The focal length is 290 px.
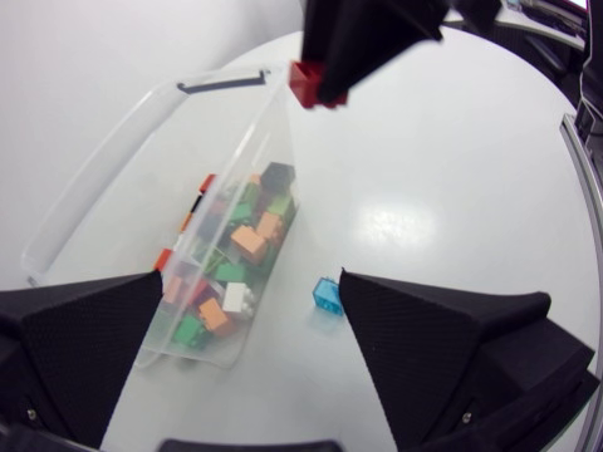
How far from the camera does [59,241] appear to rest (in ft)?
0.645

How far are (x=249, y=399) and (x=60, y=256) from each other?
0.232 meters

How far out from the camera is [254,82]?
26.7 centimetres

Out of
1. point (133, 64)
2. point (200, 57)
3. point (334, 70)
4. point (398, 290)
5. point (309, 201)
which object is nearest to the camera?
point (398, 290)

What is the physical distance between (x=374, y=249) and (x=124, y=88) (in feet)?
1.927

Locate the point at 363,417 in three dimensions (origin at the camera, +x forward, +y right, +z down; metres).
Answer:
(0.218, 0.066, 0.177)

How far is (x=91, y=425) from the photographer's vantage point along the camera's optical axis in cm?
4.2

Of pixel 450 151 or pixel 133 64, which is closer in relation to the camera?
pixel 450 151

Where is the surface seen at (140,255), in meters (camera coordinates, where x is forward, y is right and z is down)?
(0.292, -0.185, 0.037)

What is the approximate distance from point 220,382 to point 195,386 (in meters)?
0.030

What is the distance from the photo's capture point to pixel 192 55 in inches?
24.84

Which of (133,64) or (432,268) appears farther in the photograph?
(133,64)

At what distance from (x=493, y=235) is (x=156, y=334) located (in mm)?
354

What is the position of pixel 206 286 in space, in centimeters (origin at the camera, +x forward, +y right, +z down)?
(18.5, -6.4, 4.3)

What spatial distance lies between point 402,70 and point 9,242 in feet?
2.846

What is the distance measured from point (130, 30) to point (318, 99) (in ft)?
1.950

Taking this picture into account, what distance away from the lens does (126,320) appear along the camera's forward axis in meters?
0.064

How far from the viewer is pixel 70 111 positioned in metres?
0.378

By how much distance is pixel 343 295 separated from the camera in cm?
11.0

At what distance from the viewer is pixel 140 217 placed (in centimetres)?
28.9

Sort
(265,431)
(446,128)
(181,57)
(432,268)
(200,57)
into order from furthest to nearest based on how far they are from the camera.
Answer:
(200,57) → (181,57) → (446,128) → (432,268) → (265,431)

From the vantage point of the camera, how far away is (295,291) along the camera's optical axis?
0.999ft

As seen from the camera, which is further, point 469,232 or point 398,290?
point 469,232
